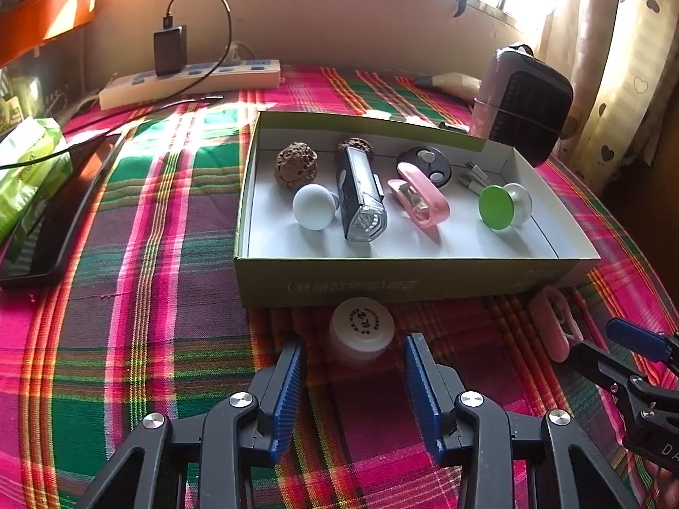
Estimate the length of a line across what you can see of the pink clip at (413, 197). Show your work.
Actual size ≈ 2.5 cm
Opposite edges: (403, 206), (432, 183)
Size in pixels = √((432 - 403)² + (206 - 183)²) = 37 px
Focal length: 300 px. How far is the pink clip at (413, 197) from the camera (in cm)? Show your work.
Depth = focal length · actual size / size in pixels = 300 · 2.5 / 37 = 20.3 cm
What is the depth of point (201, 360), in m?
0.11
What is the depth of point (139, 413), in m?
0.09
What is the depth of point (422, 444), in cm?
11.0
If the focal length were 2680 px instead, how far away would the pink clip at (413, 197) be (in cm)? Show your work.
Depth = focal length · actual size / size in pixels = 2680 · 2.5 / 37 = 181.1 cm
